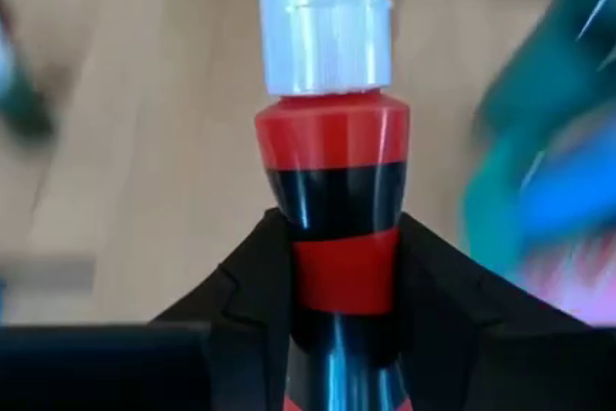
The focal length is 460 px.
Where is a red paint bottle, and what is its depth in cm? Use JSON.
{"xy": [334, 129], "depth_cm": 8.5}
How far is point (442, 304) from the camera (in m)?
0.070
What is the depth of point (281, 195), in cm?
9.2
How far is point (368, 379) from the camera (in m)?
0.089
